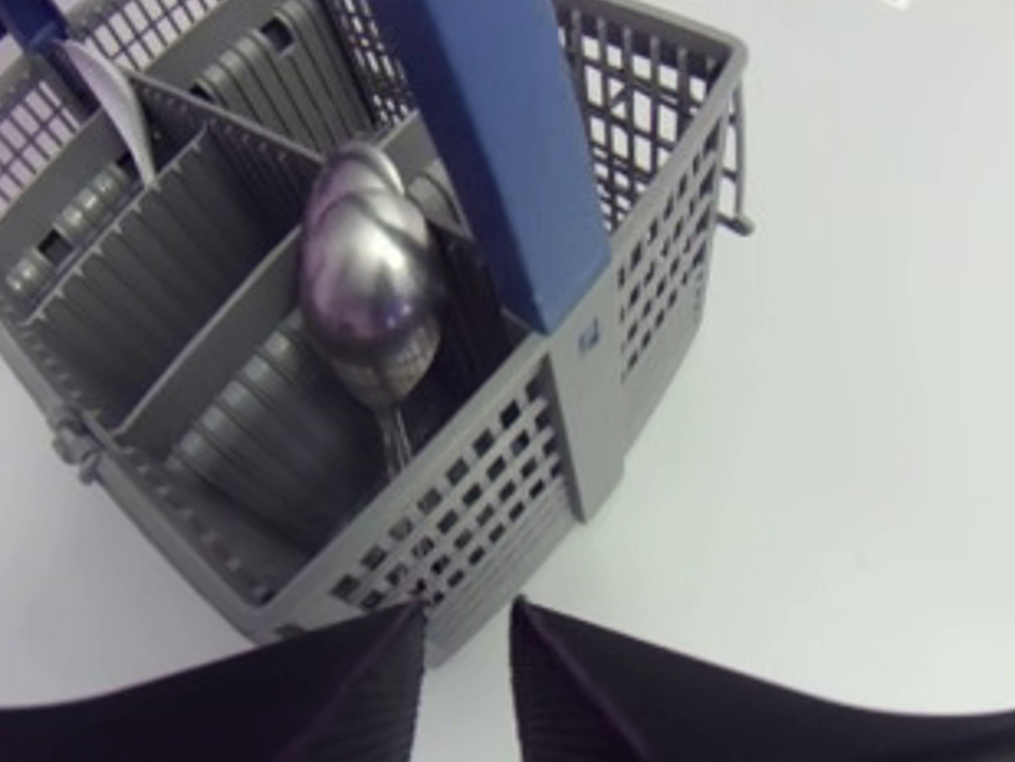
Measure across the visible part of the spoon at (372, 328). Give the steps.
Real size ≈ 2.5 cm
Edge pixels: (310, 328), (438, 328)
Size in pixels = 438 - 310 = 128 px
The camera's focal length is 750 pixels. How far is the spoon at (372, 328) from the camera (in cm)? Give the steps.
Depth = focal length × real size / size in pixels = 750 × 2.5 / 128 = 14.6 cm
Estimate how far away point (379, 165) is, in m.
0.14
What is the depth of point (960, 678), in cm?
18.1
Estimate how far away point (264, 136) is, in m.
0.16
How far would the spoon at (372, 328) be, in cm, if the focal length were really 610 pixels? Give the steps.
Depth = focal length × real size / size in pixels = 610 × 2.5 / 128 = 11.9 cm
